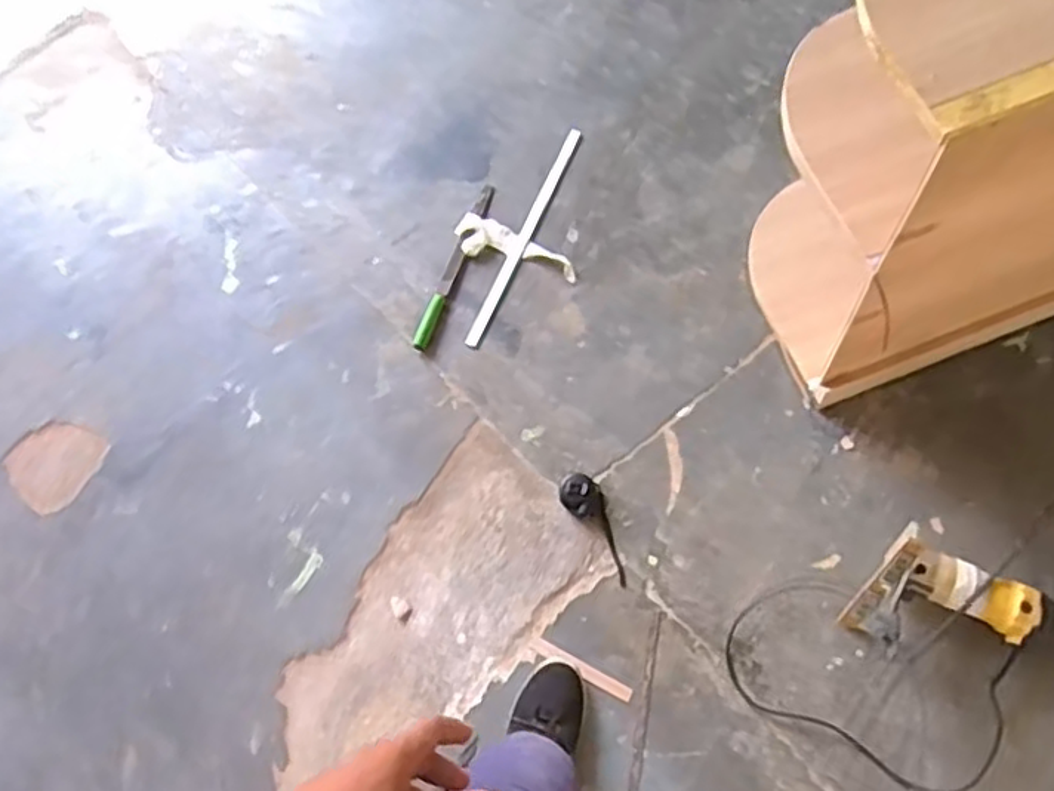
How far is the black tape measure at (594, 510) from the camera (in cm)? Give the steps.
Edge pixels: (558, 488), (626, 584)
True size ≈ 18.8 cm
Size in pixels = √((626 - 558)² + (584 - 488)²) = 118 px
Focal length ≈ 850 px
Depth = focal length · true size / size in pixels = 850 · 18.8 / 118 = 135.4 cm
